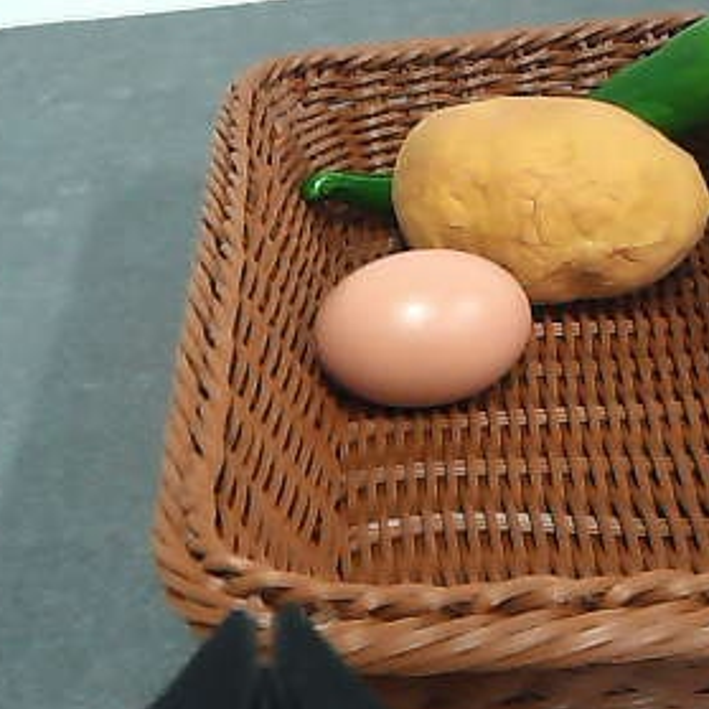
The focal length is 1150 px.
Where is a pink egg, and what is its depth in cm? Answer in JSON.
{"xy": [425, 326], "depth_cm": 30.4}
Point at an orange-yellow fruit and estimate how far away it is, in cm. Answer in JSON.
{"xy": [552, 194], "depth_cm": 32.8}
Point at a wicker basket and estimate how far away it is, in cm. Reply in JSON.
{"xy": [552, 631], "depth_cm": 19.2}
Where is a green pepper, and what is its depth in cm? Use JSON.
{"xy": [705, 64], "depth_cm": 37.1}
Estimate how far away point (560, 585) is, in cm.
19.6
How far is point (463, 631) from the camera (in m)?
0.193
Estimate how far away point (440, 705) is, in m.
0.230
